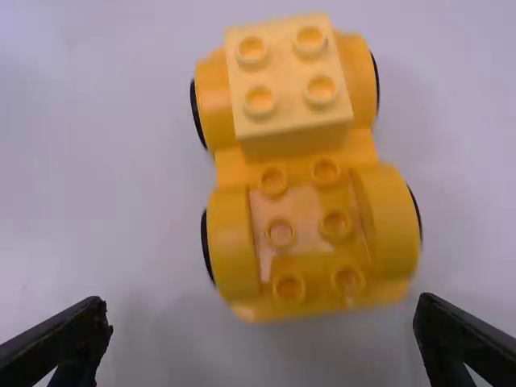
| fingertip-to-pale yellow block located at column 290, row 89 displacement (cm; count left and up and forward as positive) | (-0.8, 6.2, 2.1) |
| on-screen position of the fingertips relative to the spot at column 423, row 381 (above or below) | above |
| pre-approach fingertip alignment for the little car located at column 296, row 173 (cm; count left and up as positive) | (-1.1, 3.7) |
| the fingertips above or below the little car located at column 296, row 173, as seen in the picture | below |
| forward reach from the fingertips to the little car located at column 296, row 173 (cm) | 2.0 |
